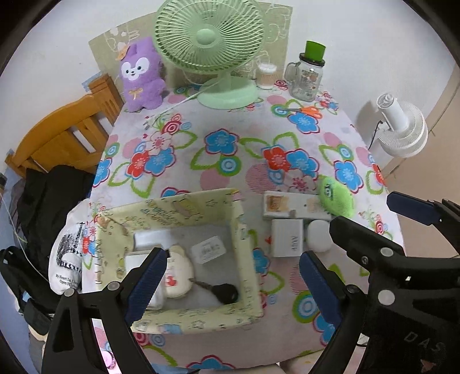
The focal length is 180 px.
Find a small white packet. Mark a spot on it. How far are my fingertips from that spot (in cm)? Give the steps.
Where the fingertips would meet: at (231, 246), depth ≈ 13.1 cm
Small white packet: at (208, 248), depth ≈ 22.1 cm
Ahead = object depth - fingertip depth = 22.1 - 13.1 = 9.0 cm
Right of the fingertips ≈ -3.0 cm
Down from the fingertips ≈ 2.7 cm
Distance = √(ahead² + right² + down²) = √(9.0² + (-3.0)² + 2.7²) = 9.9 cm
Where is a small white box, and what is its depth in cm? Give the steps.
Location: (287, 237)
Edges: (287, 219), (287, 257)
Apparent size = 257 - 219 = 38 px
Physical size ≈ 5.6 cm
Distance = focal length · physical size / apparent size = 180 · 5.6 / 38 = 26.5 cm
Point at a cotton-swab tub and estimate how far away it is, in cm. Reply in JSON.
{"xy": [265, 75], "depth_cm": 41.1}
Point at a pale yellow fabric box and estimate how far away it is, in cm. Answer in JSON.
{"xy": [238, 238], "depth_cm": 19.0}
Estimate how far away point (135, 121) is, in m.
0.41
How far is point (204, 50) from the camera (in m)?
0.23
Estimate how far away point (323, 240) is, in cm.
25.7
